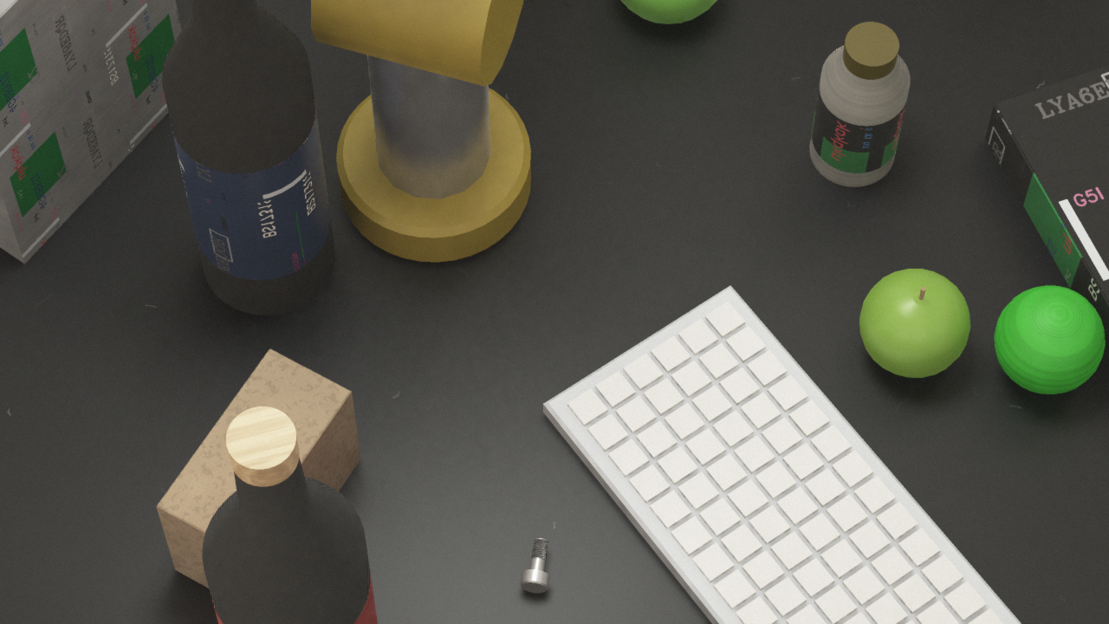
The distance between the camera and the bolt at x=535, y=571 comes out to 1.42 metres.
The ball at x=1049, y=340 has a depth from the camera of 1.44 metres.
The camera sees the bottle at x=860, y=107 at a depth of 1.48 metres.
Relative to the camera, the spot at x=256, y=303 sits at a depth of 1.50 metres.
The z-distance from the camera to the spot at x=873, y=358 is 1.47 metres.
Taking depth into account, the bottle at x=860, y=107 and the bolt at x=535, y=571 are 0.32 metres apart.
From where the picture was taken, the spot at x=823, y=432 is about 1.45 metres away.
